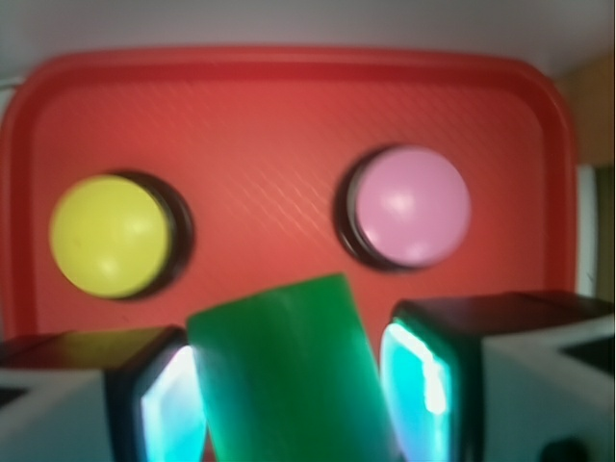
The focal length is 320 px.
Along the viewing direction, how far away is pixel (390, 299)?
[A] 22.4 cm [B] 46.8 cm [C] 10.7 cm
[A] 22.4 cm
Along the viewing direction, how far away is pixel (215, 48)?
[A] 20.0 cm [B] 34.3 cm
[A] 20.0 cm
Along the viewing direction, how far away is pixel (369, 312)?
[A] 22.3 cm [B] 47.9 cm
[A] 22.3 cm
Along the viewing direction, how far away is pixel (516, 153)?
[A] 35.1 cm [B] 22.5 cm [C] 54.7 cm [D] 14.4 cm
[B] 22.5 cm
Along the viewing direction, how far away is pixel (583, 284)?
[A] 43.0 cm [B] 23.6 cm [C] 78.5 cm
[B] 23.6 cm
